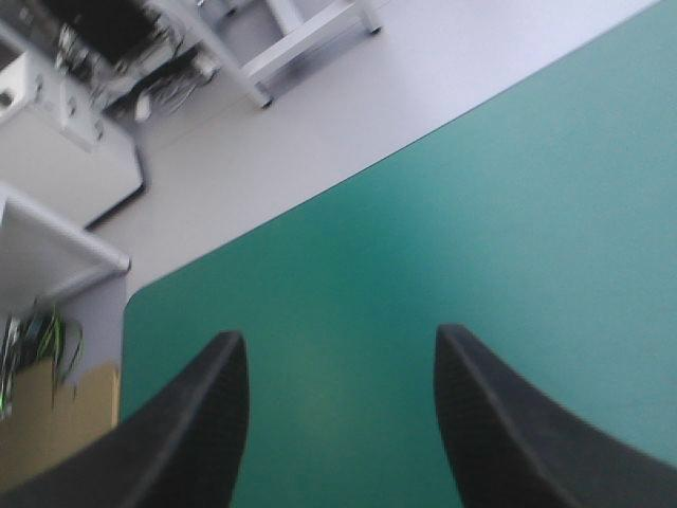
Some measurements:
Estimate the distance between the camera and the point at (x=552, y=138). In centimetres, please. Around 45.7 cm
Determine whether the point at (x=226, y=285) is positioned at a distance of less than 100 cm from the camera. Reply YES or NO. YES
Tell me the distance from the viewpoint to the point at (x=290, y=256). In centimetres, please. Around 55.7 cm
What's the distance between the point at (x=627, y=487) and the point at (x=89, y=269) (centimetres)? Around 153.9 cm
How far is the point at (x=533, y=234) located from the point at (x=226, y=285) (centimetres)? Around 33.0 cm
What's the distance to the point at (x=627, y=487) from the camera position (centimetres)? Around 5.9 cm
